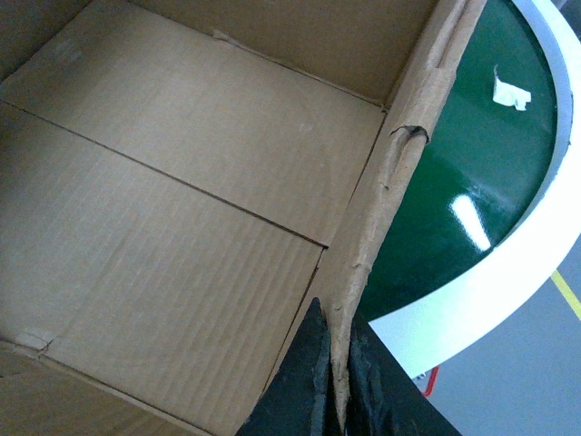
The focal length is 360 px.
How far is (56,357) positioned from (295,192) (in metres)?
0.20

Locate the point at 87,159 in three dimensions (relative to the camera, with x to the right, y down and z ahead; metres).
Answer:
(-0.164, -0.052, 0.283)

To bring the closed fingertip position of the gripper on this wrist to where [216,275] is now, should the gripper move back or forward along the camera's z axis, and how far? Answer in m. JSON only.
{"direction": "forward", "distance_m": 0.158}

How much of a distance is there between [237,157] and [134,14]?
0.598 ft

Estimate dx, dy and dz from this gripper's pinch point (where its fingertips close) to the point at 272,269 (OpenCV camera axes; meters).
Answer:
(-0.027, 0.009, 0.164)

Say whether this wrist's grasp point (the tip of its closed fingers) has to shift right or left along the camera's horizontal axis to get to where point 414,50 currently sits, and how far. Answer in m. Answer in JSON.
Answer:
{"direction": "right", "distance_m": 0.066}

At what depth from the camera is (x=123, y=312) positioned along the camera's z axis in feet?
0.81

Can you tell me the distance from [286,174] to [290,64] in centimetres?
11.5

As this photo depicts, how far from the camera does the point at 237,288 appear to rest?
0.845ft

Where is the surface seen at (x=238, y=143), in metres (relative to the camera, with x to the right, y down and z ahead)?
(-0.049, -0.068, 0.302)

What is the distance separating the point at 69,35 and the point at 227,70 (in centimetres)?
14.4

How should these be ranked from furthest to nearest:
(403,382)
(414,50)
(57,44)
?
(57,44) > (414,50) > (403,382)

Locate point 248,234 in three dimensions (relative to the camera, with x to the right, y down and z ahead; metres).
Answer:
(-0.037, 0.007, 0.273)

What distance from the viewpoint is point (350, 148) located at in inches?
12.27

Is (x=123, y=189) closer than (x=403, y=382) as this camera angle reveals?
No

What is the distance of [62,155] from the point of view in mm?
281

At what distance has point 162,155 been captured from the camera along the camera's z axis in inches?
11.42

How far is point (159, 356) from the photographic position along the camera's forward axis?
0.24m

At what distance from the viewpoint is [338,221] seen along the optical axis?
11.13 inches

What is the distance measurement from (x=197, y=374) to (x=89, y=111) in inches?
8.97

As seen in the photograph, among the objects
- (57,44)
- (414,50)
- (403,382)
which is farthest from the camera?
(57,44)

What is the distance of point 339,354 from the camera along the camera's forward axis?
0.08 metres

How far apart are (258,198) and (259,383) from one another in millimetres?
133

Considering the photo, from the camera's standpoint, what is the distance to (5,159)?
0.903ft

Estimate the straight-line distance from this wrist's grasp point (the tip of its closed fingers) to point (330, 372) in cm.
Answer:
2.6

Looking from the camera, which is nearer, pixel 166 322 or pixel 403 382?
pixel 403 382
